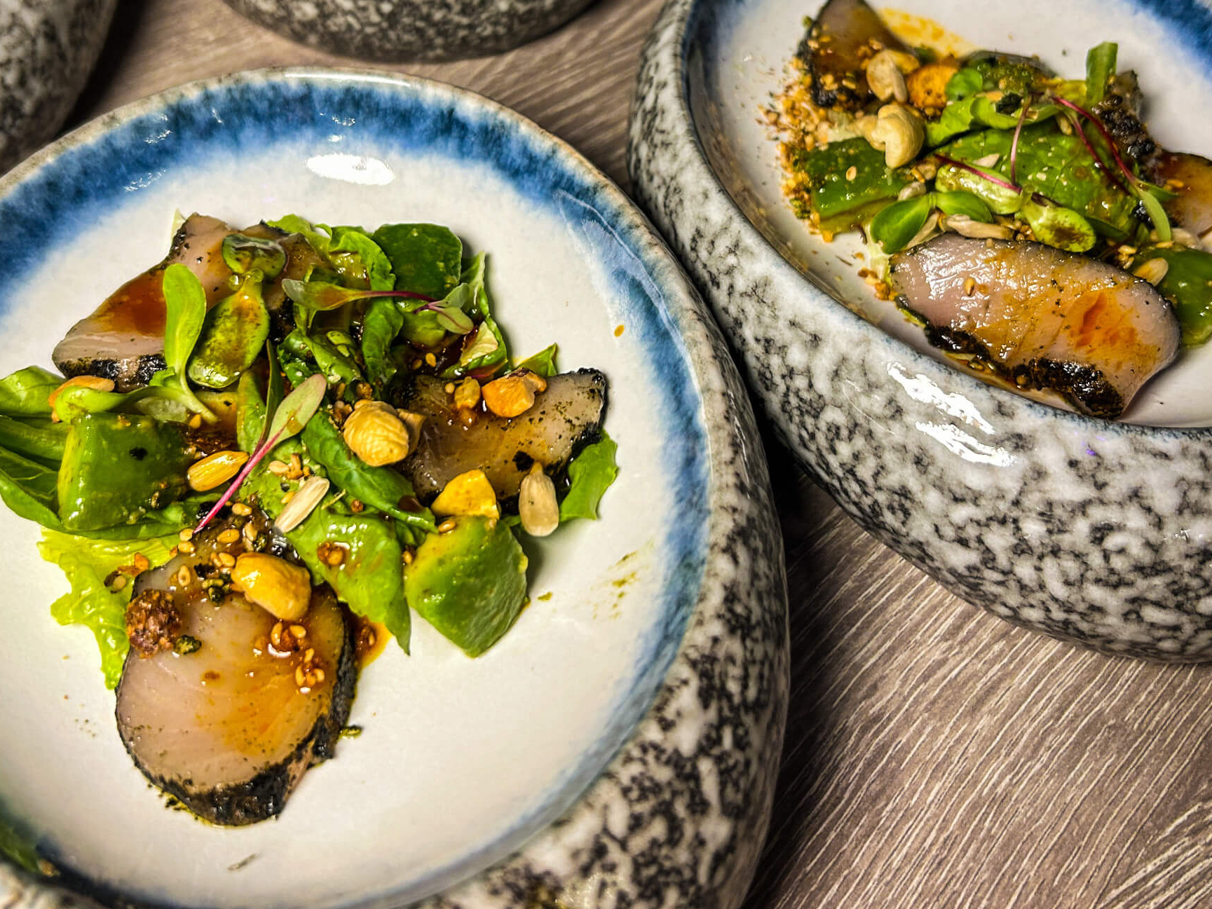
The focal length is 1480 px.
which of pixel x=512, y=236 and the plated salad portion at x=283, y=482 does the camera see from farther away Pixel x=512, y=236
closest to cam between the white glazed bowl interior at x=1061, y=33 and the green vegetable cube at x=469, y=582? The green vegetable cube
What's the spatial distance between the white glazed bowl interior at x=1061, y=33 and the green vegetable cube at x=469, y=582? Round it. 20 cm
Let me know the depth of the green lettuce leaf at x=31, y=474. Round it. 25 cm
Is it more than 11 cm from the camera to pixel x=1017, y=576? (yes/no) Yes
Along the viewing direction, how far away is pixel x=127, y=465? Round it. 25 cm
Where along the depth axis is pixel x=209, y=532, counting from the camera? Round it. 25 cm
